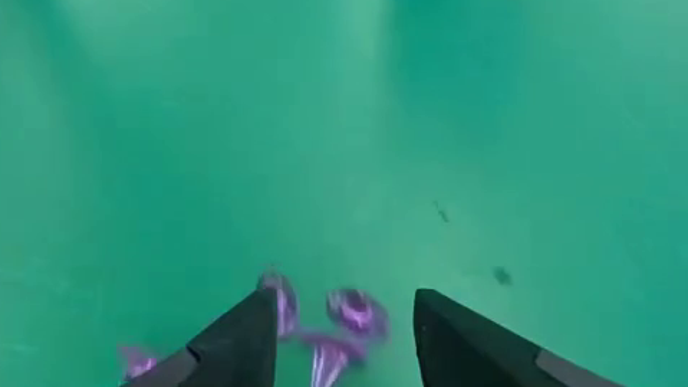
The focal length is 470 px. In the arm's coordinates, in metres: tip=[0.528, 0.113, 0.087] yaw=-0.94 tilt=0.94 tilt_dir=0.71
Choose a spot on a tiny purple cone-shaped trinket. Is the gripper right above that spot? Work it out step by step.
Tiny purple cone-shaped trinket: pixel (273, 278)
Where the gripper would land: (351, 375)
Gap right in the image ≈ -0.027 m
Gap up in the image ≈ 0.034 m
Image right, in the arm's axes = (cos(yaw), sin(yaw)) = (cos(-0.94), sin(-0.94)) = (0.590, -0.808)
Image up, in the arm's axes = (-sin(yaw), cos(yaw)) = (0.808, 0.590)
Move = gap right × image right + gap up × image up = -0.027 × (0.590, -0.808) + 0.034 × (0.808, 0.590) = (0.012, 0.042) m
Target = tip + move = (0.528, 0.113) + (0.012, 0.042) = (0.540, 0.155) m
Distance to move = √(0.012² + 0.042²) = 0.044 m
Lined up (within 0.02 m)? 0.044 ≥ 0.02, so no
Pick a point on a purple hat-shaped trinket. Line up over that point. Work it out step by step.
Purple hat-shaped trinket: pixel (355, 311)
Where the gripper would land: (351, 375)
Gap right in the image ≈ 0.002 m
Gap up in the image ≈ 0.022 m
Image right, in the arm's axes = (cos(yaw), sin(yaw)) = (cos(-0.94), sin(-0.94)) = (0.590, -0.808)
Image up, in the arm's axes = (-sin(yaw), cos(yaw)) = (0.808, 0.590)
Move = gap right × image right + gap up × image up = 0.002 × (0.590, -0.808) + 0.022 × (0.808, 0.590) = (0.019, 0.011) m
Target = tip + move = (0.528, 0.113) + (0.019, 0.011) = (0.547, 0.124) m
Distance to move = √(0.019² + 0.011²) = 0.022 m
Lined up to begin with (within 0.02 m)? 0.022 ≥ 0.02, so no
